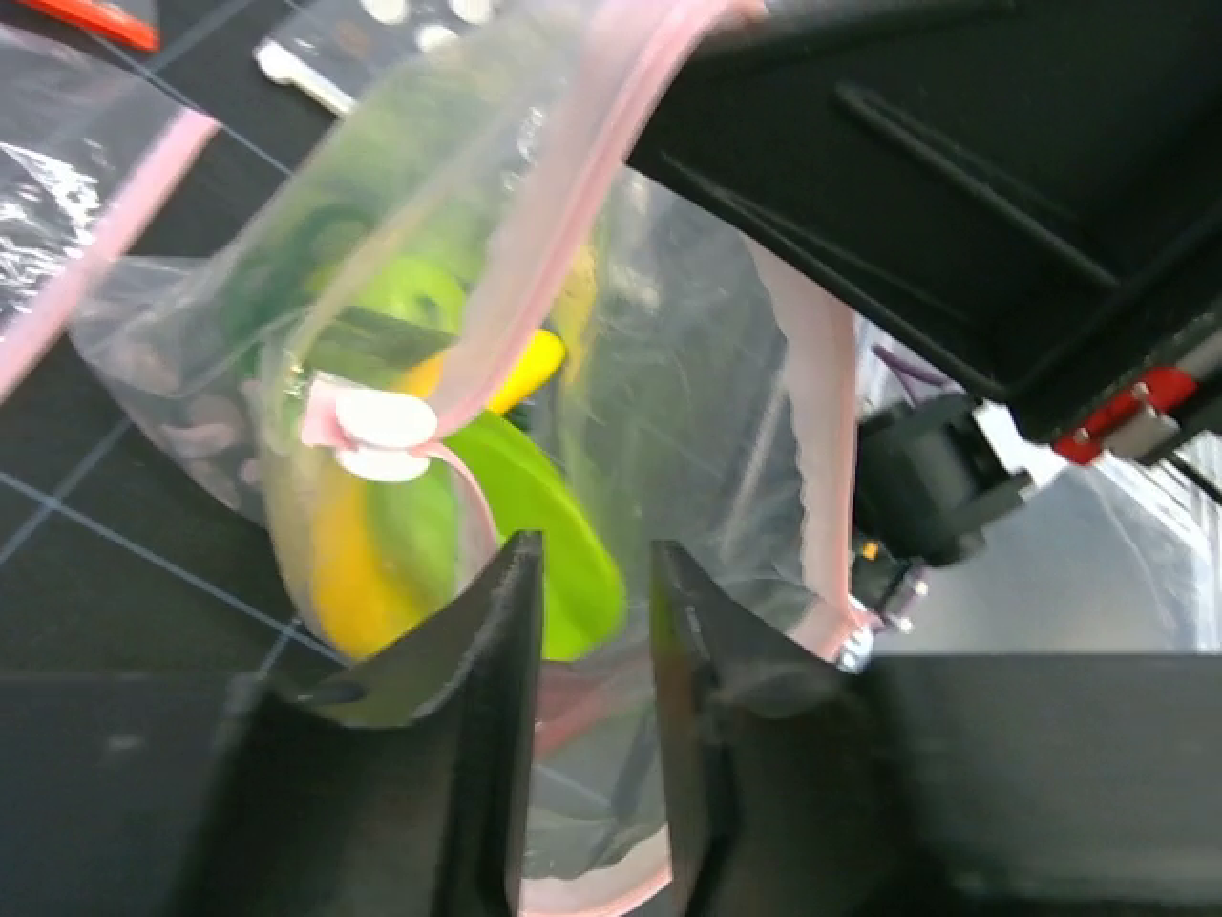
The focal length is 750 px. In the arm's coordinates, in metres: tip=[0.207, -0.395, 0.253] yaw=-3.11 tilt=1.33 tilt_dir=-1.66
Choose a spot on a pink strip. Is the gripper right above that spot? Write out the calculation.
Pink strip: pixel (146, 190)
Spot straight below the gripper: (365, 694)
Gap right in the image: about -0.138 m
Gap up in the image: about 0.226 m
Image right, in the arm's axes = (cos(yaw), sin(yaw)) = (cos(-3.11), sin(-3.11)) = (-1.000, -0.032)
Image up, in the arm's axes = (-sin(yaw), cos(yaw)) = (0.032, -1.000)
Move = gap right * image right + gap up * image up = -0.138 * (-1.000, -0.032) + 0.226 * (0.032, -1.000) = (0.145, -0.222) m
New position = tip + move = (0.207, -0.395) + (0.145, -0.222) = (0.352, -0.617) m
Length of the move = sqrt(0.145^2 + (-0.222)^2) = 0.265 m
Lined up (within 0.02 m)? 0.265 >= 0.02, so no
